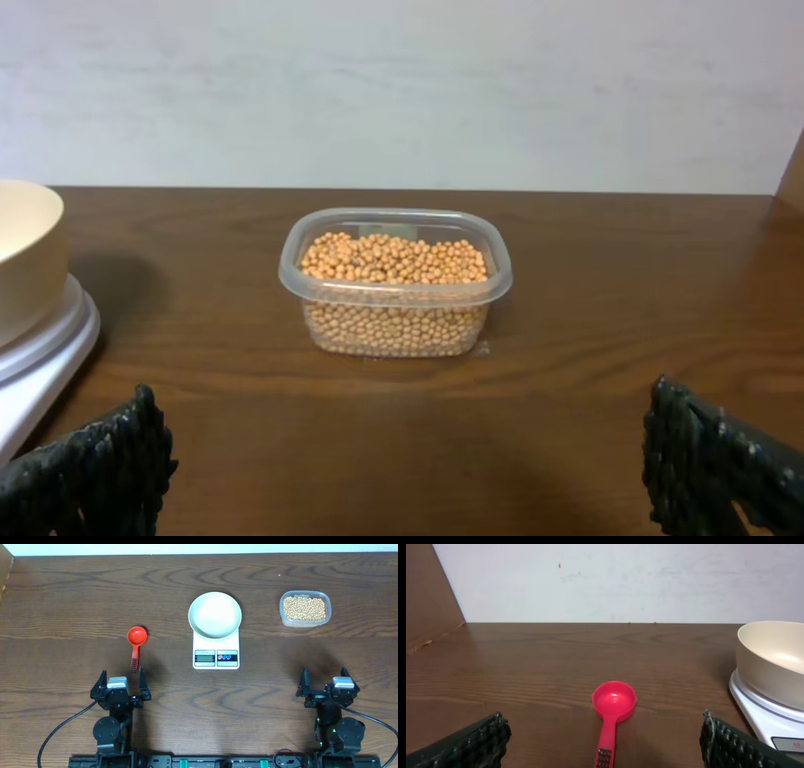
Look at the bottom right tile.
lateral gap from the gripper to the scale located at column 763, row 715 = right: 212 mm
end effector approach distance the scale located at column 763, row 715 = 137 mm
